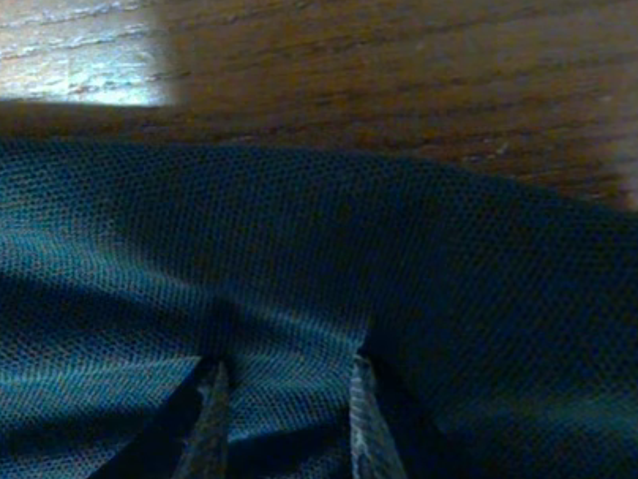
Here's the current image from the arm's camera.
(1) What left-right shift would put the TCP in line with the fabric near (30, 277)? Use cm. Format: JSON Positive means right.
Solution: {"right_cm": -4.3}
